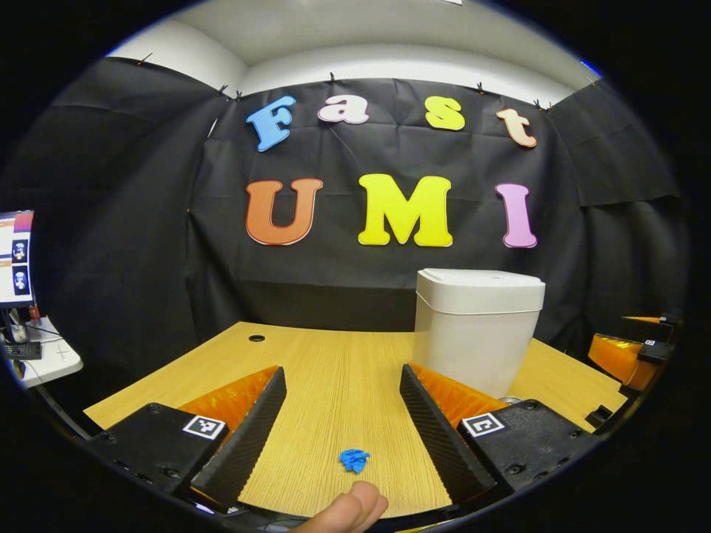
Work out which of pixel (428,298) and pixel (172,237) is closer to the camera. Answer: Pixel (428,298), it seems.
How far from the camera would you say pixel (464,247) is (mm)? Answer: 791mm, roughly.
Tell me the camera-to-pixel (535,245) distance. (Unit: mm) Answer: About 729mm.
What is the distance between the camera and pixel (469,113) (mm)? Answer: It's roughly 792mm from the lens.
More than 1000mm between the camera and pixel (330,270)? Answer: no
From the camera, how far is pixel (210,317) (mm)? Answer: Pixel (210,317) sits about 765mm away.
